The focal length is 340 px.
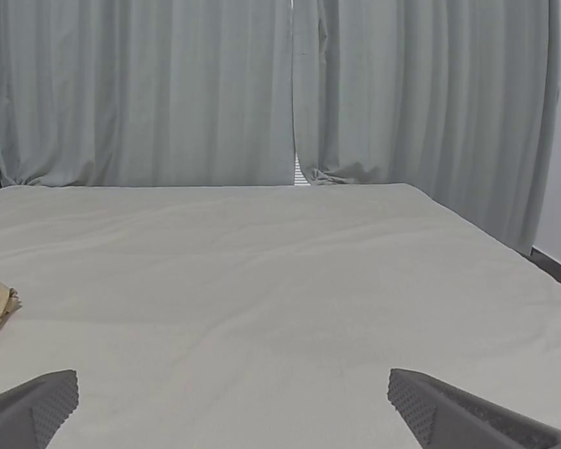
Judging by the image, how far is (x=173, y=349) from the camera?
1.605 ft

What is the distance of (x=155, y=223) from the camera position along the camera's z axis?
3.216 feet

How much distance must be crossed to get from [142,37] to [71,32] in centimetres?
33.1

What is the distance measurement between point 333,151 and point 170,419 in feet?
4.18

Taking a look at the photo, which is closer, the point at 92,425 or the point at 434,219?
the point at 92,425

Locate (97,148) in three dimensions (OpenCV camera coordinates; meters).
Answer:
(-0.804, -0.333, 1.322)

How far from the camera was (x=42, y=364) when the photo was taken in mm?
417

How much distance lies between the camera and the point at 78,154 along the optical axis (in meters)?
1.31

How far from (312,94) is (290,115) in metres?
0.13

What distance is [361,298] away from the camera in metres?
0.65

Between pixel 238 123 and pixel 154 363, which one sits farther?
pixel 238 123

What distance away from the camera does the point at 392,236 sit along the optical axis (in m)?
0.96

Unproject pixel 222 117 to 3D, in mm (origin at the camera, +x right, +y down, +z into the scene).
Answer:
(-238, -448, 1351)

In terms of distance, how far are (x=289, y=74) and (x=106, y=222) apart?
0.92 meters

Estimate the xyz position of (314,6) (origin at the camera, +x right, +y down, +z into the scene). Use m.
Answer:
(0.159, -0.869, 1.201)

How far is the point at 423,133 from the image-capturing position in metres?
1.46

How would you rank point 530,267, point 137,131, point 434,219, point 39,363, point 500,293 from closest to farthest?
point 39,363
point 500,293
point 530,267
point 434,219
point 137,131

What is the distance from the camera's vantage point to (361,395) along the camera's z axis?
0.43 meters

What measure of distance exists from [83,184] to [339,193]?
114.2 cm

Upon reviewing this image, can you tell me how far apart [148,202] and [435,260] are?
37.76 inches

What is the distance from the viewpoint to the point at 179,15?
1.16 metres

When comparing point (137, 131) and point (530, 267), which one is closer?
point (530, 267)

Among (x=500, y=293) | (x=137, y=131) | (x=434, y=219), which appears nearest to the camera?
(x=500, y=293)
